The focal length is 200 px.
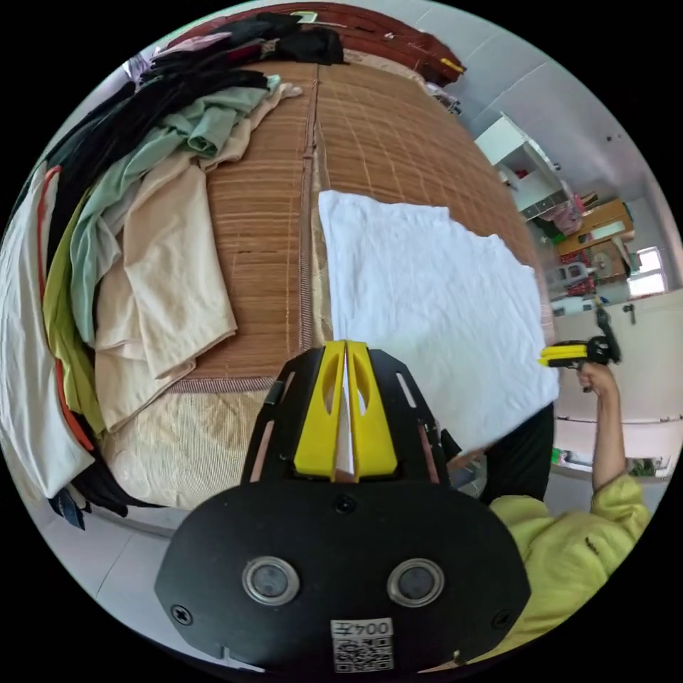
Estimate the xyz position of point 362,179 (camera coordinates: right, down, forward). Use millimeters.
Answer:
(34, -314, 295)

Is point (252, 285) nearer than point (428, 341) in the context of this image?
Yes

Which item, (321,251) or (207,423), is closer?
(207,423)

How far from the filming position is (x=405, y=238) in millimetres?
297

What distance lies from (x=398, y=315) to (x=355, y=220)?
0.518ft

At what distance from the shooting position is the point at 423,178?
0.350m

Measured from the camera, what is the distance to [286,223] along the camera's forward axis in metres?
0.248

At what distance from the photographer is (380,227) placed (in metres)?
0.281

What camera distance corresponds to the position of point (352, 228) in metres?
0.264

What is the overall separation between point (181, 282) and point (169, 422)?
0.549ft

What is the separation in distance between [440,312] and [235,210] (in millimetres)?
352

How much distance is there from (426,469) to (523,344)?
52.1cm

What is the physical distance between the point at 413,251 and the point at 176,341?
1.170 ft

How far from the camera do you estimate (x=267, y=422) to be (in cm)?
7.4

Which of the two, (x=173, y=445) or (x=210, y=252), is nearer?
(x=173, y=445)

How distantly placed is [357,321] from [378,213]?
195mm

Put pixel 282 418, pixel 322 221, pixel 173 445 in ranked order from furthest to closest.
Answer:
pixel 322 221
pixel 173 445
pixel 282 418

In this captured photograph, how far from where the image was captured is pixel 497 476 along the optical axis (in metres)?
0.398

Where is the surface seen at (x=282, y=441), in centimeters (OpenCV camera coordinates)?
(-2.2, 3.4, 6.7)

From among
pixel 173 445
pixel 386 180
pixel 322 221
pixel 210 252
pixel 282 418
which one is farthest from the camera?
pixel 386 180

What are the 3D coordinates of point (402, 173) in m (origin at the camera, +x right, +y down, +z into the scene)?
(0.128, -0.384, 0.330)

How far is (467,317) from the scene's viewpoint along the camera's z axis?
32.0 cm

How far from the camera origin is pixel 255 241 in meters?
0.234
